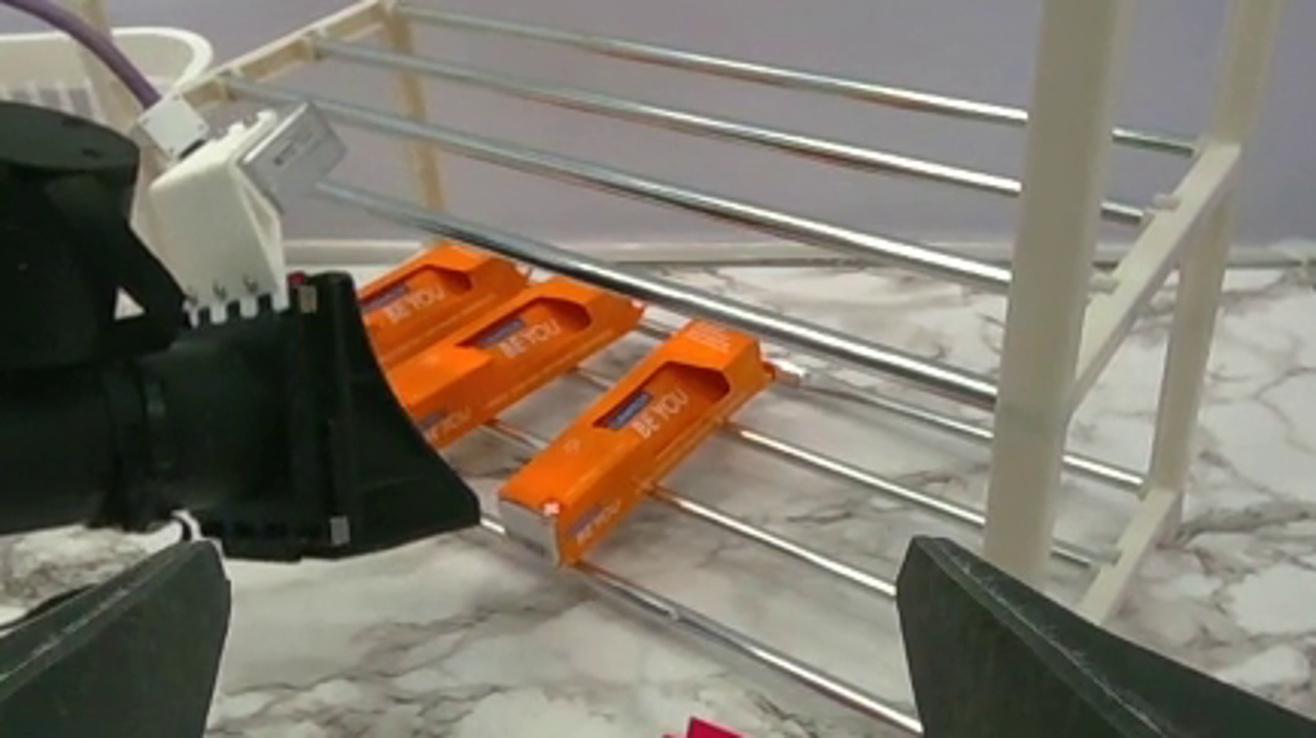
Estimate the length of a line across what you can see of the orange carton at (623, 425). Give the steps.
Real span ≈ 4.8 cm
Edges: (599, 399), (668, 475)
Span in pixels = √((668 − 599)² + (475 − 399)²) = 103 px
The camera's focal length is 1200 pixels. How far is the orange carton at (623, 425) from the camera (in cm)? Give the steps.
Depth = focal length × real span / span in pixels = 1200 × 4.8 / 103 = 55.9 cm
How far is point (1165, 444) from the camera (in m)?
0.511
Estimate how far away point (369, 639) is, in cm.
54.7
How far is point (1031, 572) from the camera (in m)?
0.358
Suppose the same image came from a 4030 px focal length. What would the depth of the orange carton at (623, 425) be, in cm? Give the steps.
Depth = focal length × real span / span in pixels = 4030 × 4.8 / 103 = 187.8 cm
